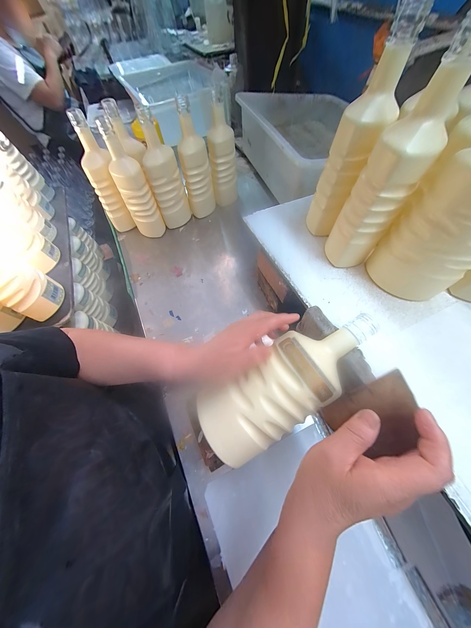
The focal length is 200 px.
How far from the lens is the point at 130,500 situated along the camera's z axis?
0.674ft

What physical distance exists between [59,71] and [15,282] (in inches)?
46.64

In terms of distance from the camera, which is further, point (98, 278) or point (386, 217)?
point (98, 278)

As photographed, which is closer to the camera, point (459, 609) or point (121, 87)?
point (459, 609)

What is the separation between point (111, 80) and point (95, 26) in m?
0.298

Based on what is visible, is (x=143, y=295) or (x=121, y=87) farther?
(x=121, y=87)

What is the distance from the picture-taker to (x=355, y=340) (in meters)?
0.254

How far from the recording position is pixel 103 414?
249 millimetres

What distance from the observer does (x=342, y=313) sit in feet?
1.035

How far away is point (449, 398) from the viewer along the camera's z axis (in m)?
0.249

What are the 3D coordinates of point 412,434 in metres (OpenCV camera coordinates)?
(0.150, 0.102, 0.169)

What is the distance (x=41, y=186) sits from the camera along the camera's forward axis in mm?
608

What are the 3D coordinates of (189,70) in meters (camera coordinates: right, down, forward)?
(-0.194, -1.031, 0.844)

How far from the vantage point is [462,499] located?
20.1 cm

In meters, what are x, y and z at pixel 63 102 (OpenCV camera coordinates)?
(-0.771, -0.948, 0.896)

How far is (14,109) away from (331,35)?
4.401 ft

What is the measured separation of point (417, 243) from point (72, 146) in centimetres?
159.0

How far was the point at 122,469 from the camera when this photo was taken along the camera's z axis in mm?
221

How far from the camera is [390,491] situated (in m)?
0.148

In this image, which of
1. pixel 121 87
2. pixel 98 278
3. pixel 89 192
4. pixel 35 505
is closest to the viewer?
pixel 35 505

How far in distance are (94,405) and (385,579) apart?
0.436m

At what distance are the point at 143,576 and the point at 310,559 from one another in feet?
0.479

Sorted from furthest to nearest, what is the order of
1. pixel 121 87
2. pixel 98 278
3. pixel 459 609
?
pixel 121 87
pixel 98 278
pixel 459 609
